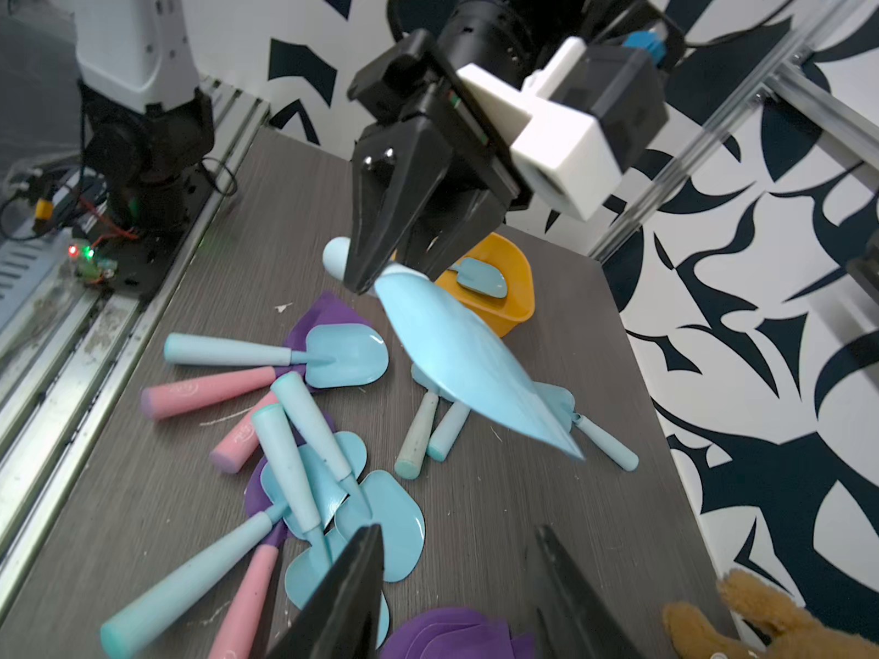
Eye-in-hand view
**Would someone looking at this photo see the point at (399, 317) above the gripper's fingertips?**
yes

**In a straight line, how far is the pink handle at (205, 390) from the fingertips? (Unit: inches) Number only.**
12.5

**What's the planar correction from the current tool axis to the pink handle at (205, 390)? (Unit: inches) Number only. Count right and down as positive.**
[-8.8, 3.8]

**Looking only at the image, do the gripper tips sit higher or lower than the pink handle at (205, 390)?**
lower

